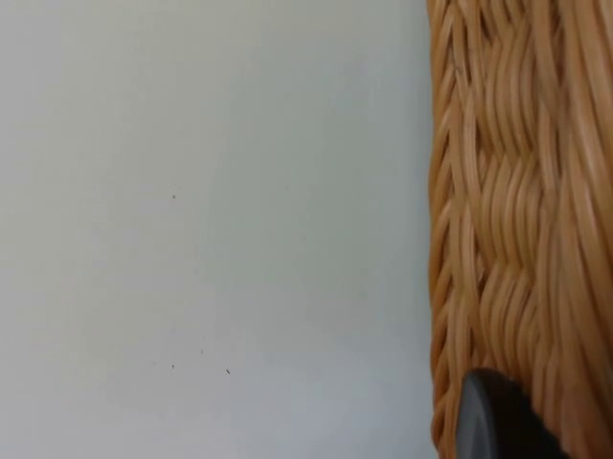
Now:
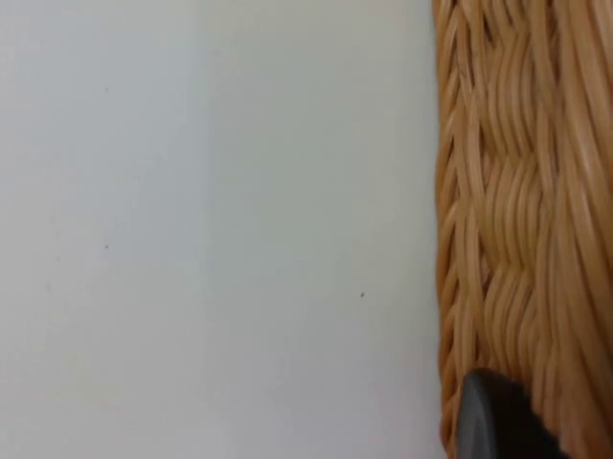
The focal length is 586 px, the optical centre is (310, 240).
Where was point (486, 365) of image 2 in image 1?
moved
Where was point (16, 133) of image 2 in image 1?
out of view
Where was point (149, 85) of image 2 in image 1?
[4, 39]
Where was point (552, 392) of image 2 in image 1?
on the gripper
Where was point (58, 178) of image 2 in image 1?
out of view
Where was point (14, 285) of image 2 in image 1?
out of view
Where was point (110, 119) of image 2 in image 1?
out of view
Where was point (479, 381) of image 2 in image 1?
on the gripper
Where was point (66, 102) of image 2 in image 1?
out of view
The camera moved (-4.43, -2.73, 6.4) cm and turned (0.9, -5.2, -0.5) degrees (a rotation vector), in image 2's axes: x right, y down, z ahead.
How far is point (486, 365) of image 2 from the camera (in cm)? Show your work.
Match in image 1: it moved, so can't triangulate
Depth by eye ≈ 12.8 cm
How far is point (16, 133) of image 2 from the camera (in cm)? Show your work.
Match in image 1: out of view, so can't triangulate
Depth by eye ≈ 13.1 cm
